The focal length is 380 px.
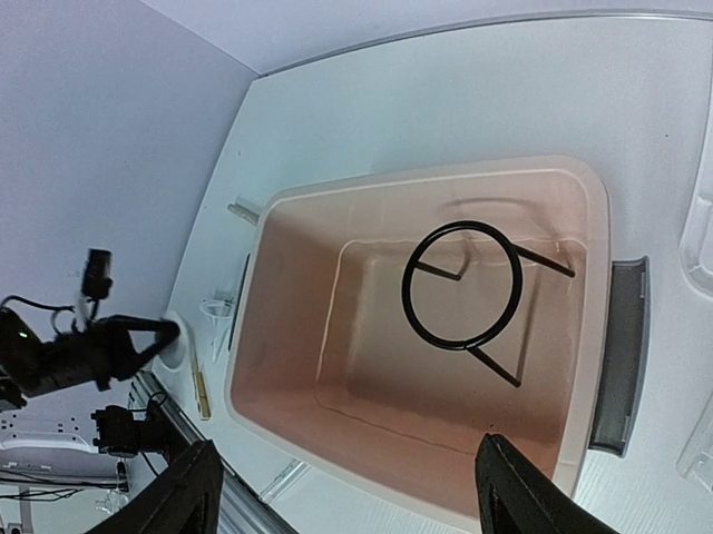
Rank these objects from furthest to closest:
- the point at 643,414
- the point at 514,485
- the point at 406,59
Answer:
the point at 406,59 > the point at 643,414 > the point at 514,485

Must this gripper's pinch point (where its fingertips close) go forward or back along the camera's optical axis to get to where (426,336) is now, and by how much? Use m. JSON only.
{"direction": "forward", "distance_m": 0.146}

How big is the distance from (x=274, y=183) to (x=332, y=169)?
133 millimetres

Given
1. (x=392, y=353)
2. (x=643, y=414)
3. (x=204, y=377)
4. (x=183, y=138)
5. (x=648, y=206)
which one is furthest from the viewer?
(x=183, y=138)

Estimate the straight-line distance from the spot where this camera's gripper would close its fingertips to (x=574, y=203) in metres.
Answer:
0.19

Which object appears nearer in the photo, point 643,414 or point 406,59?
point 643,414

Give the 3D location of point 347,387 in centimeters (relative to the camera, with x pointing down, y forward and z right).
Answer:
(13.5, 41.5, -0.2)

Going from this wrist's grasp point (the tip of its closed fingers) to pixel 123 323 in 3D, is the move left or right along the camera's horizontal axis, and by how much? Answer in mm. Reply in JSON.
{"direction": "left", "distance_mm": 240}

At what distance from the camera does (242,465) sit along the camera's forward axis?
49.8cm

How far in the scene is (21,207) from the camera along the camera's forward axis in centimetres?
52.2

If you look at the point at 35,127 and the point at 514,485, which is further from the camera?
the point at 35,127

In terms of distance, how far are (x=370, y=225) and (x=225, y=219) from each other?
433mm

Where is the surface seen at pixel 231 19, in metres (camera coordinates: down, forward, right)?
(-0.484, 0.614, -0.228)

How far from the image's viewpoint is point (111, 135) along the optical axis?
0.63m

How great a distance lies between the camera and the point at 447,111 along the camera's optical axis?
42.5cm

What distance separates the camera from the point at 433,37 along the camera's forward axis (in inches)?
18.46

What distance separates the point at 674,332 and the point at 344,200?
0.29 m

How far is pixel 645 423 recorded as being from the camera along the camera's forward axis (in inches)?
8.69

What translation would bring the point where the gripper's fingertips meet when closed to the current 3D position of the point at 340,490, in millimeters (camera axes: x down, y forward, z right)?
(201, 292, -8)

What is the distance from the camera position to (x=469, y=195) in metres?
0.24

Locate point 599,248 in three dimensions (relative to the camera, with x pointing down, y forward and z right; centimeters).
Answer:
(-0.9, 16.3, 12.5)

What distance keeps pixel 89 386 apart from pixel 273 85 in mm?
758

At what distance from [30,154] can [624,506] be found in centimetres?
95.1

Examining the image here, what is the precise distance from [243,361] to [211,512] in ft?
0.84

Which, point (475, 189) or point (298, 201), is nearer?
point (475, 189)

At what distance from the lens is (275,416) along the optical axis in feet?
1.06

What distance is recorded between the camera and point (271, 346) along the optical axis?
0.35 meters
